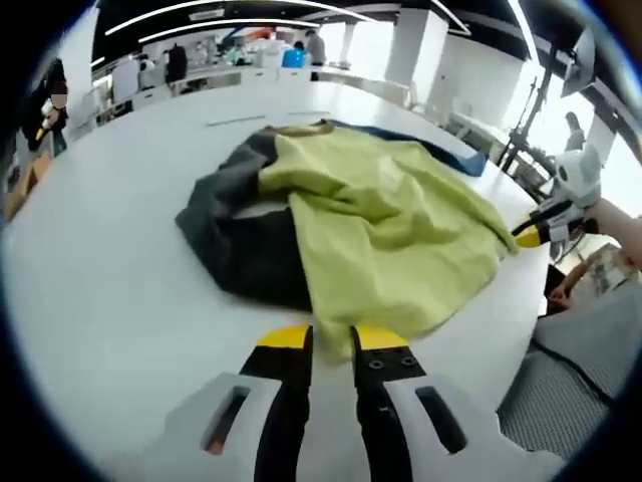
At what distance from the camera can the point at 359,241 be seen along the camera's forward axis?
17.3 cm

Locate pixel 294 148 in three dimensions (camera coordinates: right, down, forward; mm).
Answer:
(-43, -108, 241)

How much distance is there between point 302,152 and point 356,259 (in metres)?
0.15

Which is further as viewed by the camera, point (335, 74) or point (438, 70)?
point (438, 70)

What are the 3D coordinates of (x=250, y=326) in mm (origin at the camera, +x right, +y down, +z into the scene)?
(-54, 61, 129)

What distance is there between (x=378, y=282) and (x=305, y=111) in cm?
44.4

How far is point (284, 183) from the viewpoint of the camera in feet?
0.69

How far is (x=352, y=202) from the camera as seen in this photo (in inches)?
8.08

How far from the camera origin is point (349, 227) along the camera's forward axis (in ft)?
0.60

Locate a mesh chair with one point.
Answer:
[572, 393]

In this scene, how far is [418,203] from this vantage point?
0.20 meters

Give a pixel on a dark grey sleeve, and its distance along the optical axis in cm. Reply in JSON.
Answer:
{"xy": [232, 232], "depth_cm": 15.8}

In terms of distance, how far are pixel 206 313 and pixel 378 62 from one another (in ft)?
17.66

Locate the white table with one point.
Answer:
[99,282]

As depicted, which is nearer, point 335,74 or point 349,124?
point 349,124

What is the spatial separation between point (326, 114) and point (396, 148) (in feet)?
0.69

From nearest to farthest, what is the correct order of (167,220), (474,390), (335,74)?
1. (474,390)
2. (167,220)
3. (335,74)

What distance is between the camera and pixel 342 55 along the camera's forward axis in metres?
3.95

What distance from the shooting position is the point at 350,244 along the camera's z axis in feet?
0.55

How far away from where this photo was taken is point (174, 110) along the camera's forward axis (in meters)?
0.43
